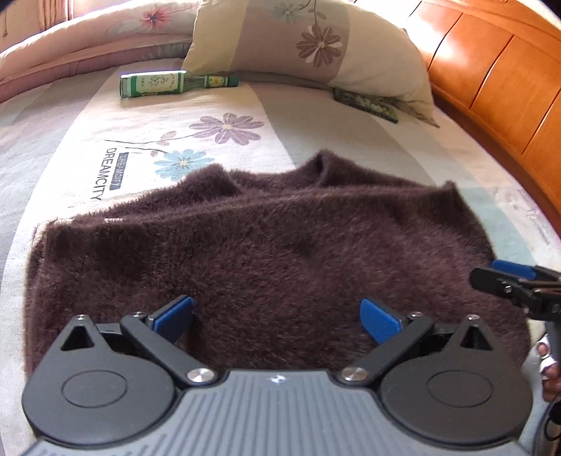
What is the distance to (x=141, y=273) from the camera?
0.576 feet

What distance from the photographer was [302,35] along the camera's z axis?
0.47 meters

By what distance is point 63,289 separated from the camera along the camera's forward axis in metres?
0.14

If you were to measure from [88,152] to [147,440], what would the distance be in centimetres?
41.6

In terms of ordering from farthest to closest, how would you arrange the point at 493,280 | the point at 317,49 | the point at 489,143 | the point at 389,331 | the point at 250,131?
the point at 489,143 → the point at 317,49 → the point at 250,131 → the point at 493,280 → the point at 389,331

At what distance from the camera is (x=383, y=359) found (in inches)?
2.84

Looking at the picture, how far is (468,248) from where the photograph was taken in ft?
0.82

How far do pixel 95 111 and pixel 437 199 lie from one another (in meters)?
0.63

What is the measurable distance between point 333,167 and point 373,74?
0.47m

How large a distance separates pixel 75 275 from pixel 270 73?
0.60 meters

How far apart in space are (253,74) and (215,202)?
482 millimetres

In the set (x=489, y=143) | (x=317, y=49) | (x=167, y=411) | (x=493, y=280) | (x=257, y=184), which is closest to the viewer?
(x=167, y=411)

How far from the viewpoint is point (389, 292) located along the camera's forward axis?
0.20 meters

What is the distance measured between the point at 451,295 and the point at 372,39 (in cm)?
66.3

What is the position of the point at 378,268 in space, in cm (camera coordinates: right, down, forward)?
(8.3, 2.7, 20.9)

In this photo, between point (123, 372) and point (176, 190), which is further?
point (176, 190)

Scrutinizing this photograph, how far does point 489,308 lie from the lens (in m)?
0.20

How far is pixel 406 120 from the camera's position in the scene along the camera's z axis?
23.66 inches

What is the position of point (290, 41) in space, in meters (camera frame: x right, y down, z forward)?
(0.025, -0.453, 0.481)

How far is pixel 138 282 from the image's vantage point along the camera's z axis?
17.2cm

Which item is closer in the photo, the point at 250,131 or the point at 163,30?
the point at 250,131

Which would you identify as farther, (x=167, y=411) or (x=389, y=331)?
(x=389, y=331)

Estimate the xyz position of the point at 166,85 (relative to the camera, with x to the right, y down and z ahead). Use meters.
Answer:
(-0.245, -0.328, 0.456)
